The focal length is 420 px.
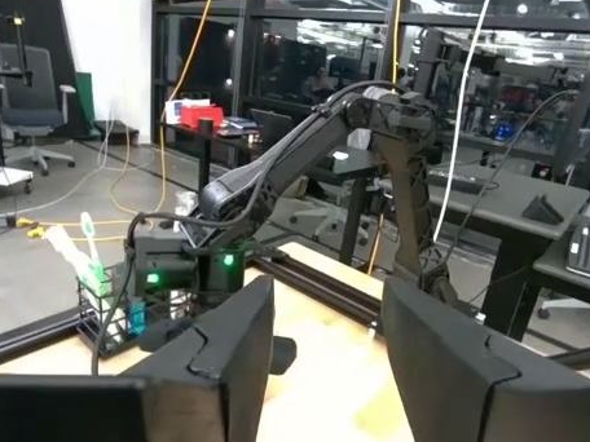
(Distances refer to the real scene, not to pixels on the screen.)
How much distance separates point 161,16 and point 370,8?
107.31 inches

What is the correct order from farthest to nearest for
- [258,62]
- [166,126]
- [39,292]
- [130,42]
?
[130,42] > [258,62] > [166,126] > [39,292]

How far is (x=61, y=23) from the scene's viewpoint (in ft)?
15.589

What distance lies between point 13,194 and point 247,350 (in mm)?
3943

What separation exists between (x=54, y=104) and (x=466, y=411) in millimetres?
4415

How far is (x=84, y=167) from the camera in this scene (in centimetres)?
418.7

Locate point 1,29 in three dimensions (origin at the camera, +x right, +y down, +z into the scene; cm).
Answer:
(-217.2, -142.4, 303.3)

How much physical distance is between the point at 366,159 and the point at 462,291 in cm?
108.7

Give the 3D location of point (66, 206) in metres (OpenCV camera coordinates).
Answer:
(-1.789, -0.116, 3.231)

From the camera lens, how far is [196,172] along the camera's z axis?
4.485m

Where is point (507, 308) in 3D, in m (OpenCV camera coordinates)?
(0.520, 0.214, 1.025)

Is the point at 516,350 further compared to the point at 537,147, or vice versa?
the point at 537,147

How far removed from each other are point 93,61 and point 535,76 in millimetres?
5226

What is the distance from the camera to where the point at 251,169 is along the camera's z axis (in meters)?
0.489

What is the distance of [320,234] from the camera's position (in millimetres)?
3279

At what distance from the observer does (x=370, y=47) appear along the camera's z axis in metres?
3.581

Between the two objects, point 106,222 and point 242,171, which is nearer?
point 242,171

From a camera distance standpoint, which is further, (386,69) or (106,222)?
(386,69)

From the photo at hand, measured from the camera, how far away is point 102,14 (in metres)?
4.856

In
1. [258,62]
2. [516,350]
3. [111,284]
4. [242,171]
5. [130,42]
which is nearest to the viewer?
[516,350]

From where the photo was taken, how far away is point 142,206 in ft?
11.291

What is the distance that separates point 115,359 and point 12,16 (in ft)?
11.183

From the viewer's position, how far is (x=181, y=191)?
3.880 metres
